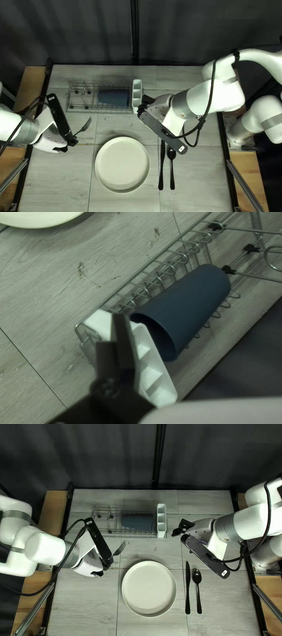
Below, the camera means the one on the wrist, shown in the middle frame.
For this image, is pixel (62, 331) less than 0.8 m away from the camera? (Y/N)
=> Y
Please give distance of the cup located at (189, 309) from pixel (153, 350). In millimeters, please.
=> Around 83 mm, point to point.
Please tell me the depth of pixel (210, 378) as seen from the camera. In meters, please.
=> Close to 0.734 m.
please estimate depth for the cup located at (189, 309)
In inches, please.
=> The depth is 18.6 in.
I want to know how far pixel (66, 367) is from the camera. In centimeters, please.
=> About 47.3 cm.
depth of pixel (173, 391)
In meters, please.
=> Its depth is about 0.483 m.
